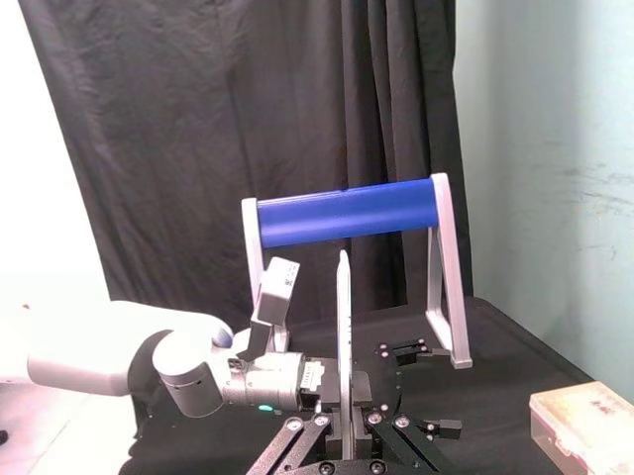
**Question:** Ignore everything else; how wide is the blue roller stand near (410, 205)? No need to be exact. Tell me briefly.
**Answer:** Roughly 3 in.

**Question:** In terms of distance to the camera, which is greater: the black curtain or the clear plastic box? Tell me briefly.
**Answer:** The black curtain is farther.

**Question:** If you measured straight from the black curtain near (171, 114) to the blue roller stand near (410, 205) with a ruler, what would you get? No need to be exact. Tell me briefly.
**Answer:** Around 41 in, point to point.

